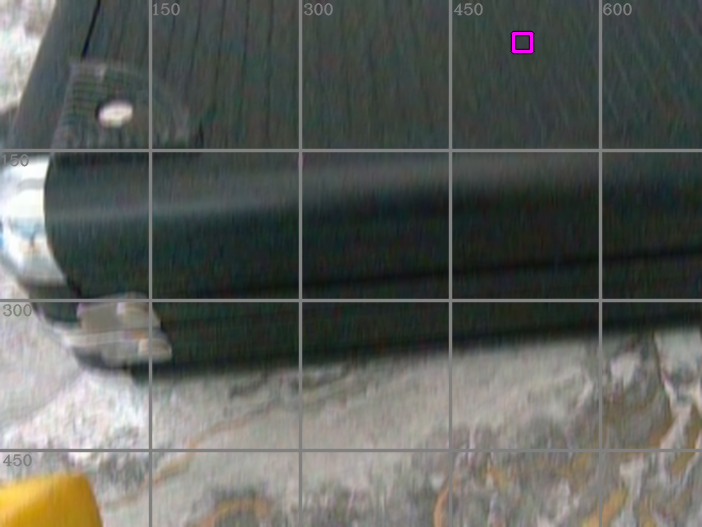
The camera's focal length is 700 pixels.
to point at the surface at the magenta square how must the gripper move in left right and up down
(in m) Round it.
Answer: 0.02 metres to the right / 0.05 metres up
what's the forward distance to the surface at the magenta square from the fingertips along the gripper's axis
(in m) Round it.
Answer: ~0.08 metres
